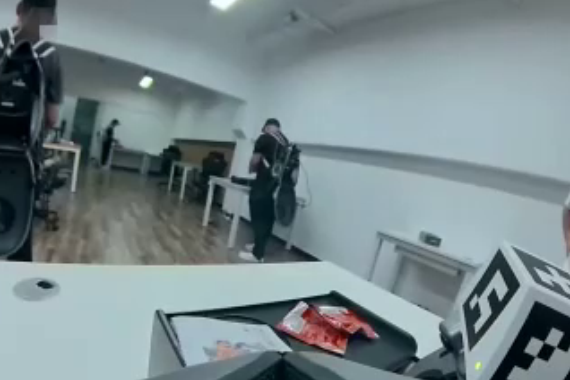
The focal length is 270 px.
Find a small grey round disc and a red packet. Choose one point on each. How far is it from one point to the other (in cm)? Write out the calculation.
Small grey round disc: at (33, 289), depth ~ 29.3 cm
Red packet: at (303, 321), depth ~ 27.4 cm
Offset in the image plane ~ 36.5 cm
Depth offset = 29.3 - 27.4 = 1.9 cm
Distance = sqrt(offset in the image plane**2 + depth offset**2) = sqrt(36.5**2 + 1.9**2) = 36.5 cm
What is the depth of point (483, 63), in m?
1.763
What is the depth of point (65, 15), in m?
2.464
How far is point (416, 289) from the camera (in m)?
2.218
